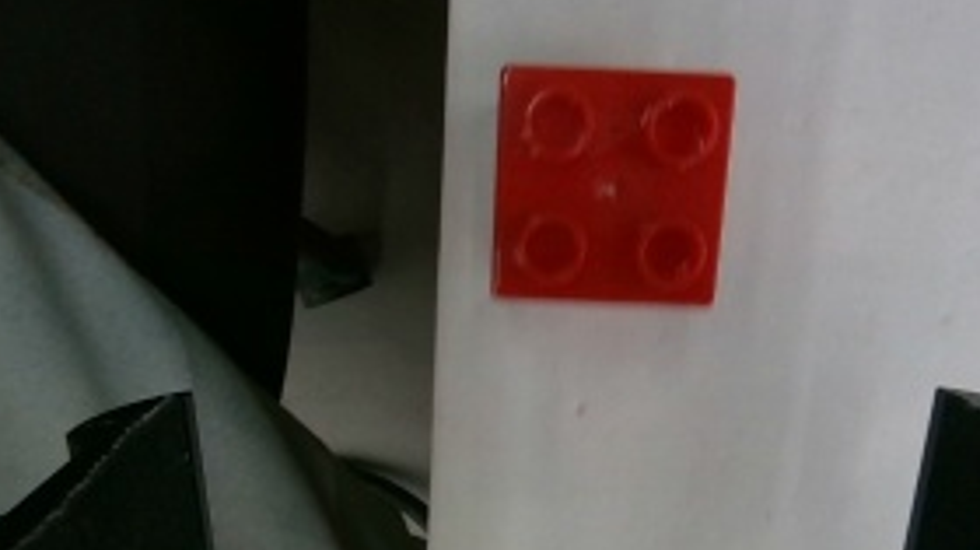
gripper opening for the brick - 0.030 m
